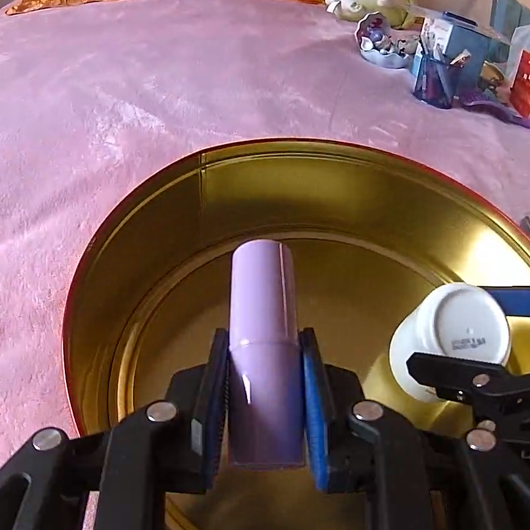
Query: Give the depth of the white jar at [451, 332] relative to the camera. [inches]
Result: 6.8 inches
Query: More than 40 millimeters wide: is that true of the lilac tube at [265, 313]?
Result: no
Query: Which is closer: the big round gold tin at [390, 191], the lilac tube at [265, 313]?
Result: the lilac tube
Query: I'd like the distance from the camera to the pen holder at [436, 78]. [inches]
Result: 23.9 inches
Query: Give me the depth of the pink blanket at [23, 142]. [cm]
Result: 35.6 centimeters
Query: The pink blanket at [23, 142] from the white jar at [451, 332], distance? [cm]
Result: 44.7 centimeters
